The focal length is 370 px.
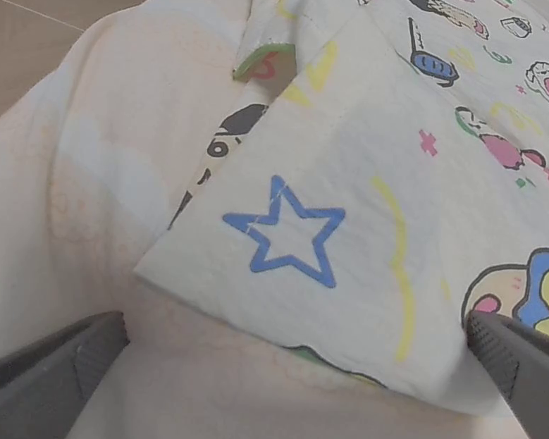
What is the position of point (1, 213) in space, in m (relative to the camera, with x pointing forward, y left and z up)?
(0.084, 0.071, -0.001)

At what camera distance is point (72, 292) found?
87mm

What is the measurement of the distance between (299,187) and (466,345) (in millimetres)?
61

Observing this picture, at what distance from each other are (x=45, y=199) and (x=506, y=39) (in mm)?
277

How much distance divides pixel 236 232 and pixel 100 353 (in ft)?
0.140

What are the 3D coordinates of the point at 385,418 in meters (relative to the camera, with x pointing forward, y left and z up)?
(0.085, -0.026, -0.050)

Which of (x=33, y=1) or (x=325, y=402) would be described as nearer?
(x=325, y=402)

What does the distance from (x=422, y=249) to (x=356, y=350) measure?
31 mm

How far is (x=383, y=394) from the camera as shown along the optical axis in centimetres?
8.8

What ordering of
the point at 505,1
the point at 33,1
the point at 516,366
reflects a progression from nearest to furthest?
the point at 516,366 → the point at 505,1 → the point at 33,1

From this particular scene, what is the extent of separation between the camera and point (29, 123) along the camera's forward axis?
99mm

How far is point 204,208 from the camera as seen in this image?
3.48 inches

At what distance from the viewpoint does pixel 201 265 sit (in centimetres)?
8.2

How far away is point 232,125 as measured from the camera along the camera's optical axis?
11.0 cm

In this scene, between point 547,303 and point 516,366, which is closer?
point 516,366

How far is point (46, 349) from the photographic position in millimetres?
71

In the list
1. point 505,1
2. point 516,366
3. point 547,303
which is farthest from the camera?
point 505,1

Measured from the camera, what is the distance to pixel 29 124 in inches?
3.88

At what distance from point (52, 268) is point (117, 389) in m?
0.033

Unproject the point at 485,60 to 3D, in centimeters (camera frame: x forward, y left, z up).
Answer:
(17.6, -12.2, 8.7)

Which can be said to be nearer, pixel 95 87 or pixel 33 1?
pixel 95 87

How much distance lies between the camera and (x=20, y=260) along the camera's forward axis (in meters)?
0.080
